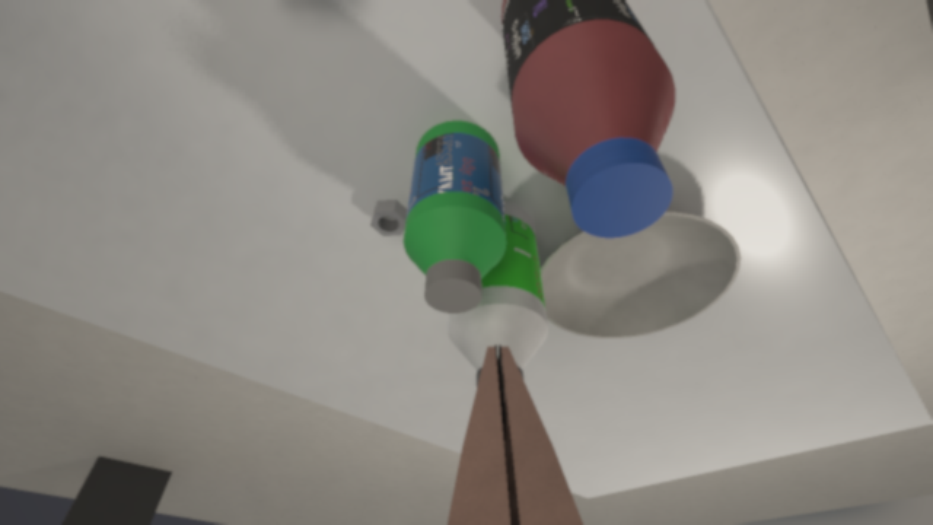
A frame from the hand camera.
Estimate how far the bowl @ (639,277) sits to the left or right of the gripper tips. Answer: 5.7 inches to the right
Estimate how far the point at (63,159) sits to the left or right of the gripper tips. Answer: 11.8 inches to the left
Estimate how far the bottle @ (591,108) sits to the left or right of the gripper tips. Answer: 1.1 inches to the right
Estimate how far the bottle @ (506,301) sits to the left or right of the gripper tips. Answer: 0.5 inches to the right
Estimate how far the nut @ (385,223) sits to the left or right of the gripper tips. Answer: 3.0 inches to the left
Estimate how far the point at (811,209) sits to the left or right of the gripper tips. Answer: 10.1 inches to the right
